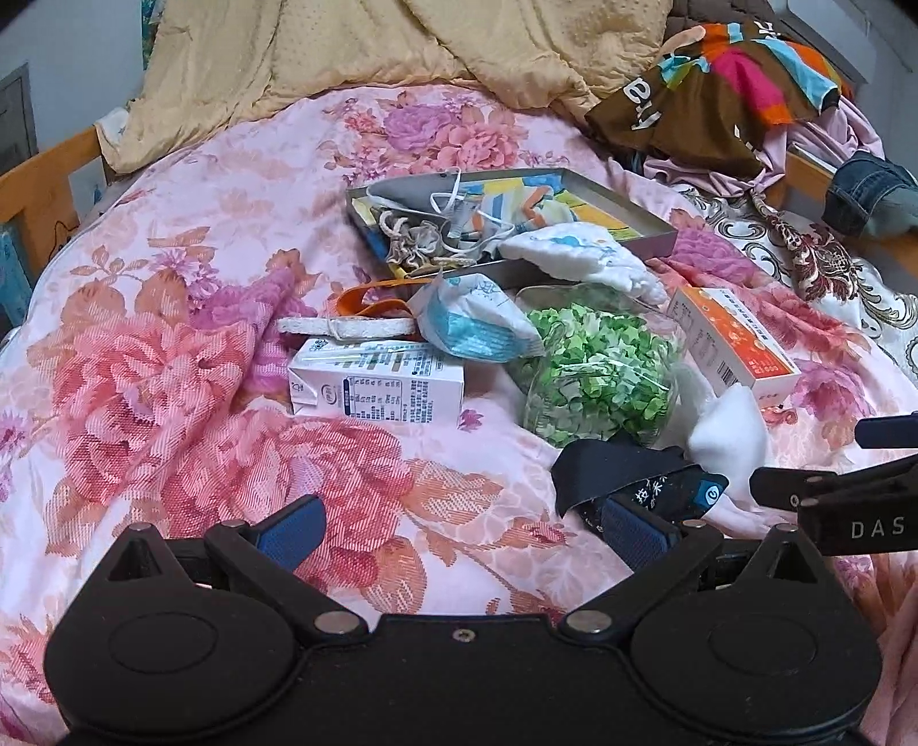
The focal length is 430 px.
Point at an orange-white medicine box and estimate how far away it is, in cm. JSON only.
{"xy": [731, 348], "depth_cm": 30.7}
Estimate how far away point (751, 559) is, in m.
0.07
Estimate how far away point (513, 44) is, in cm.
67.2
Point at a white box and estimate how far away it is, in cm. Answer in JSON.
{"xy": [374, 381], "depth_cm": 25.8}
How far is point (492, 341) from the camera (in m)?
0.26
